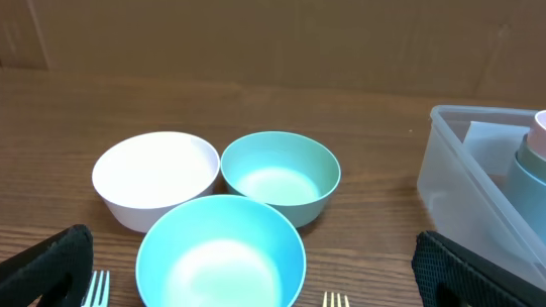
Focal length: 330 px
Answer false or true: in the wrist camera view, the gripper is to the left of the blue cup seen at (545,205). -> true
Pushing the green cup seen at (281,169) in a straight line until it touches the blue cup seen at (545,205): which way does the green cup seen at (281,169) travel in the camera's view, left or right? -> right
